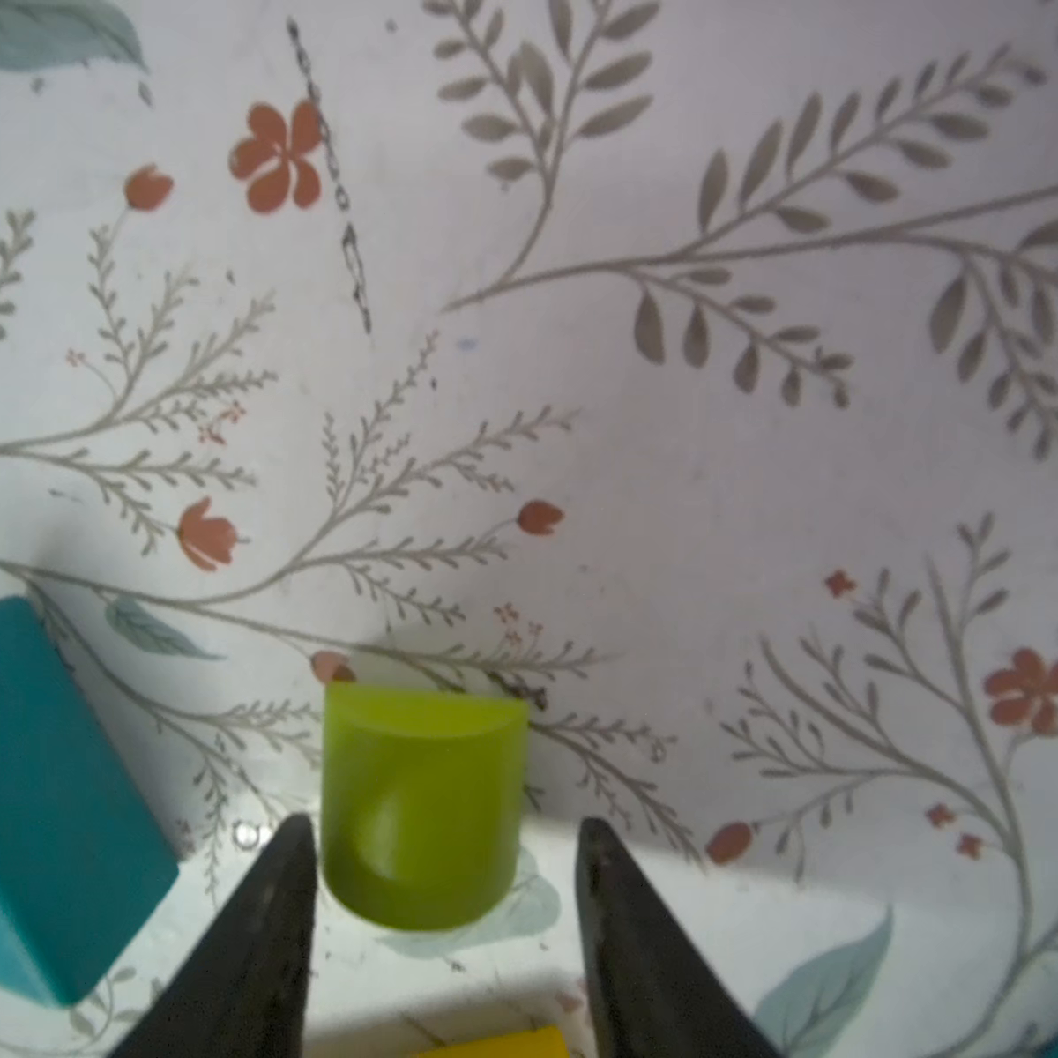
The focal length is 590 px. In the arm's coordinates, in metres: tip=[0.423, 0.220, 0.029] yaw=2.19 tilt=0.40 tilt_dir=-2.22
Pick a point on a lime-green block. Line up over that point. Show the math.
Lime-green block: at (423, 797)
Where the gripper would land: (449, 856)
Offset right in the picture: about -0.003 m
Offset up in the picture: about 0.015 m
Picture right, in the arm's axes = (cos(yaw), sin(yaw)) = (cos(2.19), sin(2.19)) = (-0.580, 0.814)
Picture up, in the arm's axes = (-sin(yaw), cos(yaw)) = (-0.814, -0.580)
Move = offset right * picture right + offset up * picture up = -0.003 * (-0.580, 0.814) + 0.015 * (-0.814, -0.580) = (-0.010, -0.011) m
Target = tip + move = (0.423, 0.220) + (-0.010, -0.011) = (0.413, 0.209) m
Distance to move = sqrt((-0.010)^2 + (-0.011)^2) = 0.015 m
Already lined up (within 0.02 m)? 0.015 < 0.02, so yes
